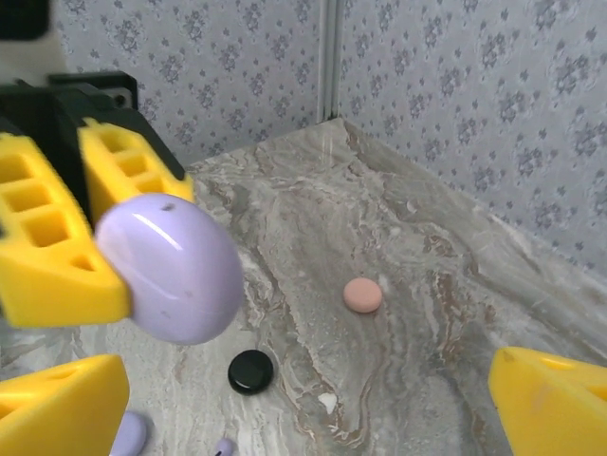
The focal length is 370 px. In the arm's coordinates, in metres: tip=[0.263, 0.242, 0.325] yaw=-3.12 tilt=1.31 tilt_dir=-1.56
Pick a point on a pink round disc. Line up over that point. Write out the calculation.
Pink round disc: at (361, 292)
Where the gripper would land: below the image
Gap right in the image: about 0.078 m
Gap up in the image: about 0.262 m
Image right, in the arm's axes = (cos(yaw), sin(yaw)) = (cos(-3.12), sin(-3.12)) = (-1.000, -0.022)
Image up, in the arm's axes = (-sin(yaw), cos(yaw)) = (0.022, -1.000)
Move = gap right * image right + gap up * image up = 0.078 * (-1.000, -0.022) + 0.262 * (0.022, -1.000) = (-0.072, -0.264) m
Target = tip + move = (0.263, 0.242) + (-0.072, -0.264) = (0.191, -0.022) m
Distance to move = sqrt((-0.072)^2 + (-0.264)^2) = 0.274 m
Lined up before the move (within 0.02 m)? 0.274 >= 0.02, so no
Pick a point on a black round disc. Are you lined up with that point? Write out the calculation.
Black round disc: at (251, 368)
Where the gripper would land: below the image
Gap right in the image: about -0.055 m
Gap up in the image: about 0.161 m
Image right, in the arm's axes = (cos(yaw), sin(yaw)) = (cos(-3.12), sin(-3.12)) = (-1.000, -0.022)
Image up, in the arm's axes = (-sin(yaw), cos(yaw)) = (0.022, -1.000)
Move = gap right * image right + gap up * image up = -0.055 * (-1.000, -0.022) + 0.161 * (0.022, -1.000) = (0.059, -0.160) m
Target = tip + move = (0.263, 0.242) + (0.059, -0.160) = (0.322, 0.082) m
Distance to move = sqrt(0.059^2 + (-0.160)^2) = 0.171 m
Lined up (within 0.02 m)? 0.171 >= 0.02, so no
